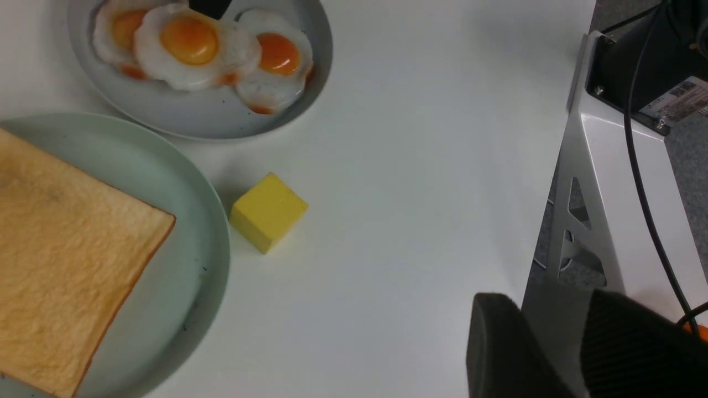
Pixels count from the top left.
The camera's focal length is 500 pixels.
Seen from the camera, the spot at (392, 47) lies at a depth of 45 cm.
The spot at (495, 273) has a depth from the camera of 40 cm.
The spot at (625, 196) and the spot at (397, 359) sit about 32 cm from each other.
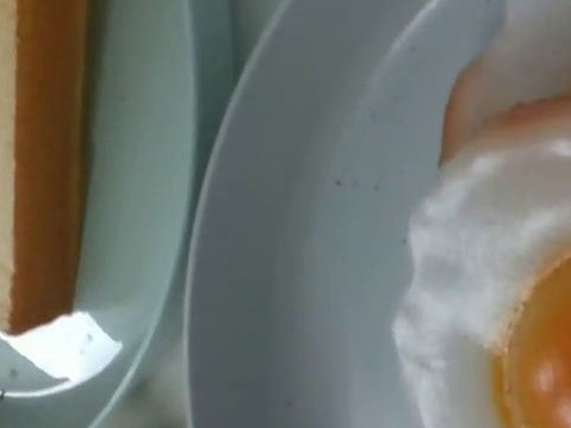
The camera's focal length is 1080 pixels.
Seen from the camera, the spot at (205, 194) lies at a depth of 18 cm.
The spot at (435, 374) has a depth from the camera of 16 cm.
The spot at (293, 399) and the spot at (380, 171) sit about 5 cm from each other.
